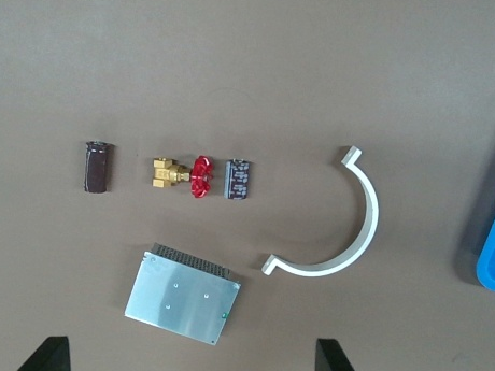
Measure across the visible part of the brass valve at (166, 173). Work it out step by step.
Actual size ≈ 4.5 cm
Endpoints: (154, 173), (189, 173)
Apparent size = 189 − 154 = 35 px
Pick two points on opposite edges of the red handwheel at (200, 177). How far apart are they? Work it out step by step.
Actual size ≈ 4.9 cm
Endpoints: (198, 197), (203, 156)
Apparent size = √((203 − 198)² + (197 − 156)²) = 41 px
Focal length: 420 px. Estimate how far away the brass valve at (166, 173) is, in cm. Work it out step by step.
Depth = focal length × actual size / apparent size = 420 × 4.5 / 35 = 54.0 cm
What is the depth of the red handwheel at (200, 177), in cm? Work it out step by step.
Depth = focal length × actual size / apparent size = 420 × 4.9 / 41 = 50.2 cm
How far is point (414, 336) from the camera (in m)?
0.595
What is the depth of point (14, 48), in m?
0.506
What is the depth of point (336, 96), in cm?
51.4
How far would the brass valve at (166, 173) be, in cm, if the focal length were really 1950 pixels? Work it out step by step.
Depth = focal length × actual size / apparent size = 1950 × 4.5 / 35 = 250.7 cm
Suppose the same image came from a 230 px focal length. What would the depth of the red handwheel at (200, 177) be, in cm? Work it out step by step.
Depth = focal length × actual size / apparent size = 230 × 4.9 / 41 = 27.5 cm
